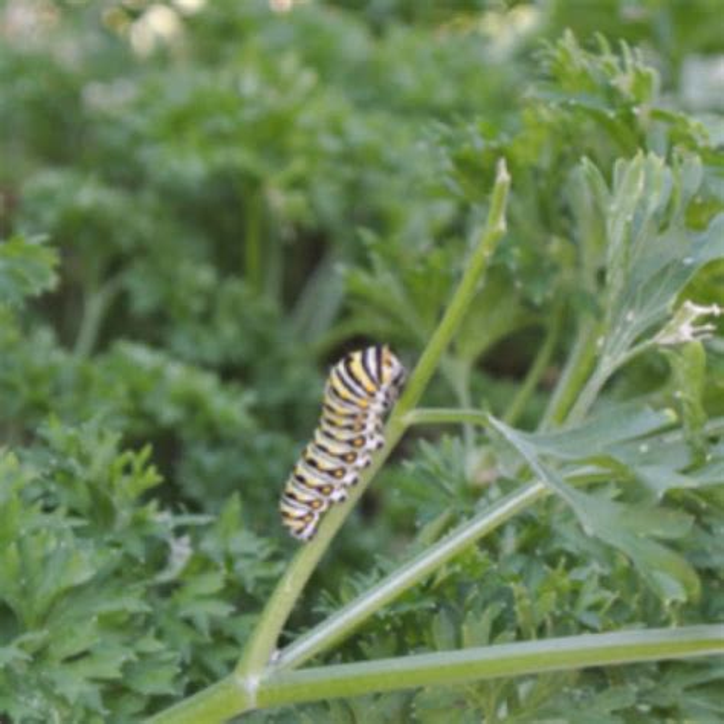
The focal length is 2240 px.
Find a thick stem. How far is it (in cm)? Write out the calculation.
Location: (407, 578)
Endpoints: (272, 669), (541, 483)
Size in the image = √((541 - 272)² + (669 - 483)²) = 327 px
Physical size ≈ 4.3 cm
Depth = focal length × physical size / size in the image = 2240 × 4.3 / 327 = 29.5 cm
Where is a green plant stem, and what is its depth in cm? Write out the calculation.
Location: (393, 434)
Endpoints: (246, 677), (507, 173)
Size in the image = √((507 - 246)² + (677 - 173)²) = 568 px
Physical size ≈ 7.5 cm
Depth = focal length × physical size / size in the image = 2240 × 7.5 / 568 = 29.6 cm
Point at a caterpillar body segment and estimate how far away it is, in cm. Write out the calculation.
Location: (342, 436)
Endpoints: (292, 535), (385, 345)
Size in the image = √((385 - 292)² + (535 - 345)²) = 212 px
Physical size ≈ 2.9 cm
Depth = focal length × physical size / size in the image = 2240 × 2.9 / 212 = 30.6 cm
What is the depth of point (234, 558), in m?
0.33
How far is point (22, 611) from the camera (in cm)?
30.1
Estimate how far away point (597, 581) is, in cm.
31.1
